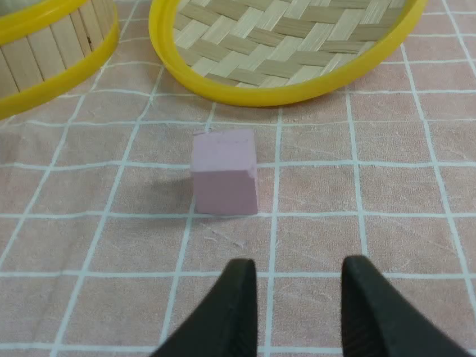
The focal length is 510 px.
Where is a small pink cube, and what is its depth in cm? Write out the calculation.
Location: (224, 167)
Edge pixels: (222, 131), (226, 215)
Size in the image = √((226 − 222)² + (215 − 131)²) = 84 px
Actual size ≈ 4.8 cm
Depth = focal length × actual size / size in the image = 510 × 4.8 / 84 = 29.1 cm
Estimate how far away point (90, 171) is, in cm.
32.7
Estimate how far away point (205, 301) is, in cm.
9.4
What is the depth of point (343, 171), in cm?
31.4
